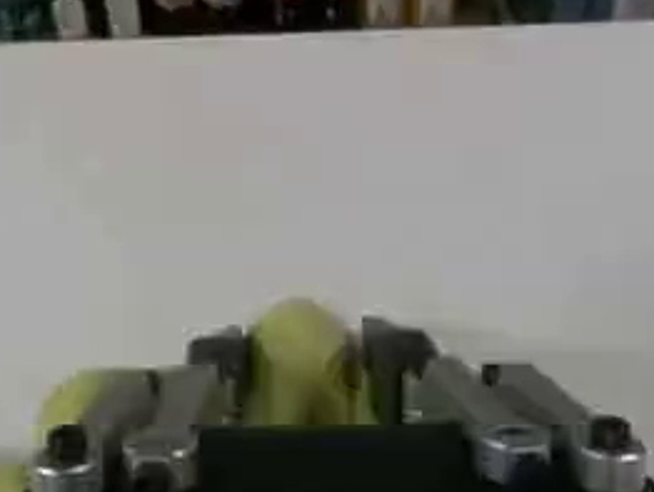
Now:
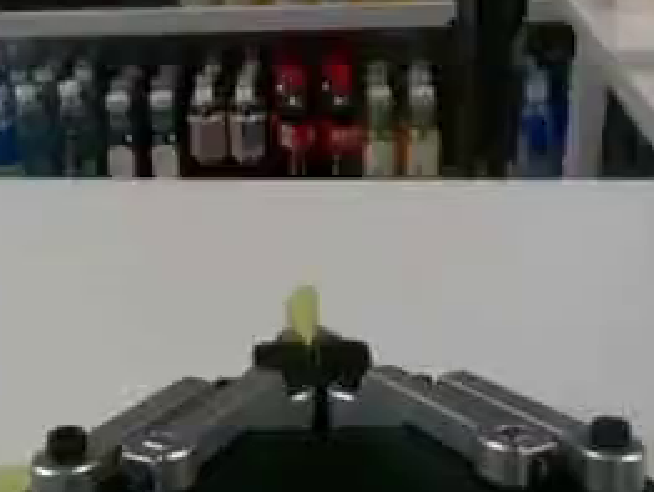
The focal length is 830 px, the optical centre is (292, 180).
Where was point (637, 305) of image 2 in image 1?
out of view
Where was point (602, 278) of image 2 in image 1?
out of view
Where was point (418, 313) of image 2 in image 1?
[589, 264]
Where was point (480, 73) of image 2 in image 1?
out of view
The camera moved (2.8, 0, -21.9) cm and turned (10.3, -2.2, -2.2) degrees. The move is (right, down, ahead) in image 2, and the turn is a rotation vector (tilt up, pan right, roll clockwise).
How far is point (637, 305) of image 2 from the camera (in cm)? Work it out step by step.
In image 1: out of view, so can't triangulate
Estimated depth ≈ 45.6 cm
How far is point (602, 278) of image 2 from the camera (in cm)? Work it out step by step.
In image 1: out of view, so can't triangulate
Estimated depth ≈ 48.0 cm
